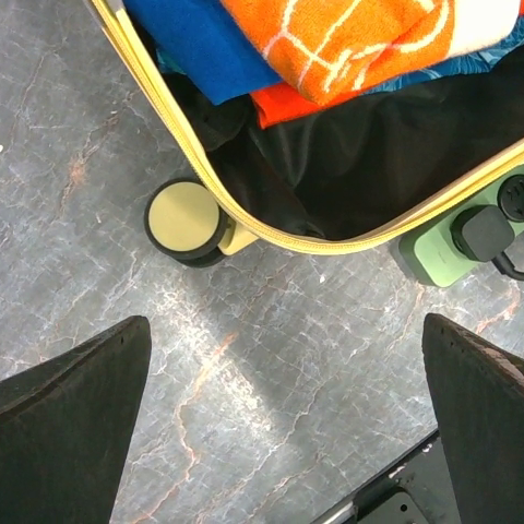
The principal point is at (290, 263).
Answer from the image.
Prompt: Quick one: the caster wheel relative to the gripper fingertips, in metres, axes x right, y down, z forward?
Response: (-0.066, -0.050, 0.157)

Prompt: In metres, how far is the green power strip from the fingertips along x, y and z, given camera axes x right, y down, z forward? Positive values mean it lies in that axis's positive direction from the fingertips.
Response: (0.114, -0.018, 0.207)

